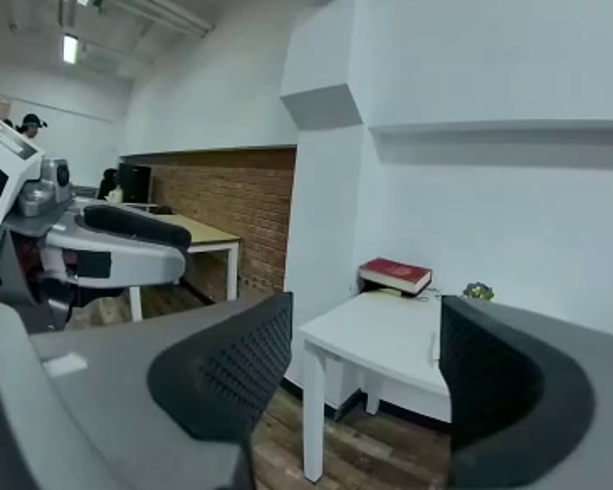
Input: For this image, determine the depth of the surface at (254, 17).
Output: About 159.6 cm.
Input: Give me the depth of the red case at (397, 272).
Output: About 100.7 cm.
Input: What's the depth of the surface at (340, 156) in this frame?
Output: About 106.4 cm.
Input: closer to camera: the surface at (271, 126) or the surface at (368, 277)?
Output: The surface at (368, 277).
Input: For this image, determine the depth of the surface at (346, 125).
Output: About 101.9 cm.
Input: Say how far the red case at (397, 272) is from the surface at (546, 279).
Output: About 59.5 cm.
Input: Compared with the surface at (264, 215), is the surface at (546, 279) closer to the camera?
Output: Yes.
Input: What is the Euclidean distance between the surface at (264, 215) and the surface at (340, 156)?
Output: About 81.5 cm.
